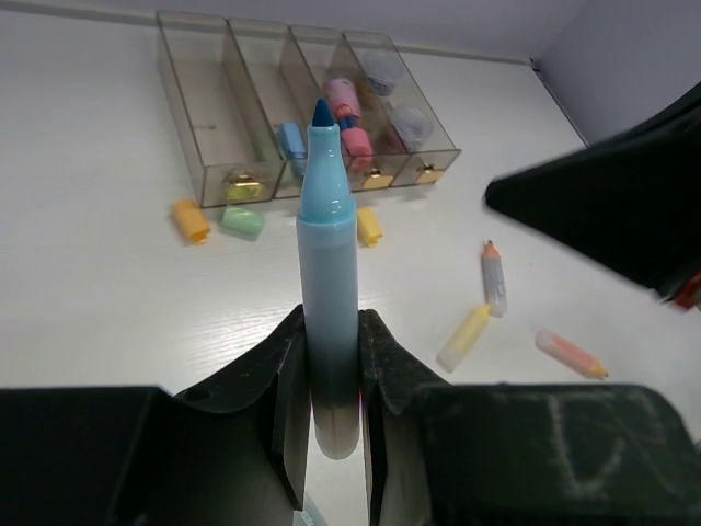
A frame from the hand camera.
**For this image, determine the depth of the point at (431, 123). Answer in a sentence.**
The z-distance from the camera to the point at (431, 123) is 55.5 cm.

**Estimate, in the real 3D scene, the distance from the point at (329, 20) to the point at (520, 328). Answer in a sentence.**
Measured point to point, the point at (329, 20) and the point at (520, 328) are 54.0 cm apart.

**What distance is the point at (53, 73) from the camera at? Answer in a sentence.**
The camera sees the point at (53, 73) at a depth of 44.7 cm.

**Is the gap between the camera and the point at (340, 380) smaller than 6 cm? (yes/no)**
No

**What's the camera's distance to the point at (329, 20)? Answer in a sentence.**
The depth of the point at (329, 20) is 66.5 cm.

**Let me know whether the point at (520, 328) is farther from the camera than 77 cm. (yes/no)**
No

